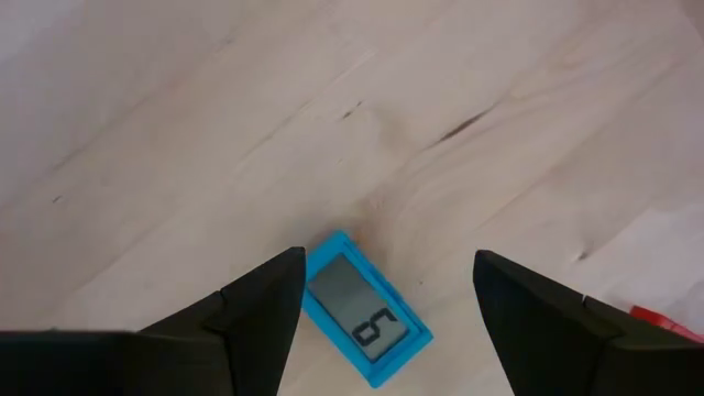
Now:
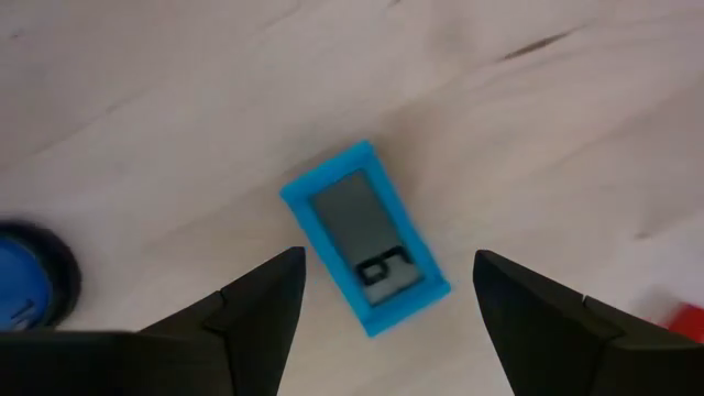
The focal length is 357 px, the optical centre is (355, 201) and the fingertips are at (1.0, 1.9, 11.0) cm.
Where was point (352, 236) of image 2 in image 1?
[345, 308]
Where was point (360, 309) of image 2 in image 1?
[362, 367]
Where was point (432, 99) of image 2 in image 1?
[388, 183]
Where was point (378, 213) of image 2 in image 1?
[361, 286]
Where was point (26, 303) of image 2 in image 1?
out of view
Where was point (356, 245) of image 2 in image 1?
[350, 314]
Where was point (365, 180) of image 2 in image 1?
[346, 261]
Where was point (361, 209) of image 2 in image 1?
[347, 285]
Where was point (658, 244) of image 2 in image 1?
[597, 262]
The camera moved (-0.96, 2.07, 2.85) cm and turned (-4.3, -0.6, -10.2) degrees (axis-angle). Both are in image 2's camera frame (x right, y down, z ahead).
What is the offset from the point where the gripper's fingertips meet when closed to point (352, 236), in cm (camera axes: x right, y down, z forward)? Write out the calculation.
In image 1: (345, 308)
Lens distortion: small
Without the rotation = (345, 308) rotated by (4.3, 0.6, 10.2) degrees = (333, 276)
Shift in y = 276 - 236 = 40 px
Pixels from centre = 276 - 201 = 75 px
Depth = (focal length * move down - pixels from centre * move ahead) / shift = (357 * 2.07 - 75 * 2.85) / 40 = (738.99 - 213.75) / 40 = 525.24 / 40 = 13.1 cm
Right of the camera = (x - centre x) * depth / focal length = (352 - 355) * 13.1 / 357 = -0.1 cm
Down from the camera = (y - centre y) * depth / focal length = (236 - 201) * 13.1 / 357 = 1.3 cm
From the fingertips = (right, down, depth) - fingertips = (-0.1, 1.3, 13.1) - (1.0, 1.9, 11.0) = (-1.1, -0.6, 2.1) cm
If I closed now, would that point be between the fingertips? no
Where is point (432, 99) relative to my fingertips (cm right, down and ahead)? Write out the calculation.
In image 1: (388, 183)
Lens distortion: small
Without the rotation = (388, 183) rotated by (4.3, 0.6, 10.2) degrees = (397, 163)
Shift in y = 163 - 99 = 64 px
Pixels from centre = 163 - 201 = -38 px
Depth = (focal length * move down - pixels from centre * move ahead) / shift = (357 * 2.07 - (-38) * 2.85) / 64 = (738.99 - (-108.3)) / 64 = 847.29 / 64 = 13.2 cm
Right of the camera = (x - centre x) * depth / focal length = (432 - 355) * 13.2 / 357 = 2.8 cm
Down from the camera = (y - centre y) * depth / focal length = (99 - 201) * 13.2 / 357 = -3.8 cm
From the fingertips = (right, down, depth) - fingertips = (2.8, -3.8, 13.2) - (1.0, 1.9, 11.0) = (1.8, -5.7, 2.2) cm
If I closed now, would that point be between the fingertips? no
